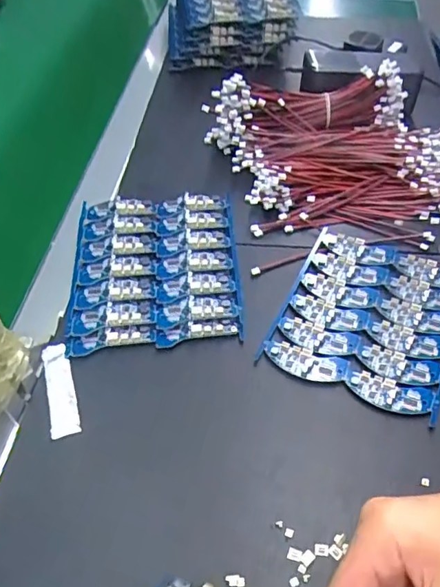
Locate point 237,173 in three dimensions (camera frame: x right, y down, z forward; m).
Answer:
(0.019, -0.120, 0.524)

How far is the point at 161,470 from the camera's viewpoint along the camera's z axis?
13.20 inches

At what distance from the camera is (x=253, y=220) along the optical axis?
48.0 cm

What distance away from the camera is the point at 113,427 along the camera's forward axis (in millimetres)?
358

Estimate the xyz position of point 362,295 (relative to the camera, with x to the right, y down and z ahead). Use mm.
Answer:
(120, 2, 418)

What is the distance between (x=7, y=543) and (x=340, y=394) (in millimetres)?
239

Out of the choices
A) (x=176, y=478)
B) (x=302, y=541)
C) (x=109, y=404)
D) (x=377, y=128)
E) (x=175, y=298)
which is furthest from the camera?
(x=377, y=128)

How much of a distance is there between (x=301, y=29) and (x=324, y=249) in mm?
319

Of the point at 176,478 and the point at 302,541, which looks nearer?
the point at 302,541

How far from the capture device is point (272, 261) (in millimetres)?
452

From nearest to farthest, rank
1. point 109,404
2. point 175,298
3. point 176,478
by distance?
point 176,478
point 109,404
point 175,298

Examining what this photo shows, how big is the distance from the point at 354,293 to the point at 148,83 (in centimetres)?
41.7

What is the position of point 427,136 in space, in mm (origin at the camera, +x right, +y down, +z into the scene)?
(214, -161, 522)

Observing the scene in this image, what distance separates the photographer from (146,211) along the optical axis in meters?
0.49

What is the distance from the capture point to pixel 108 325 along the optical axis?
1.317 feet

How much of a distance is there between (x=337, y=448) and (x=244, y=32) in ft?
1.67

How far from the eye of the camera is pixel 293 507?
0.31 metres

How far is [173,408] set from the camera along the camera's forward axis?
0.37 m

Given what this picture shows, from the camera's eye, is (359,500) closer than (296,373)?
Yes

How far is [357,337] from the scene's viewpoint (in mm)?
390

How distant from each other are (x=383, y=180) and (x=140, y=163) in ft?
0.83

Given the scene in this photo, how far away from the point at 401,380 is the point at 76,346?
0.817ft

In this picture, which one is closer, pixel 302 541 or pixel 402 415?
pixel 302 541
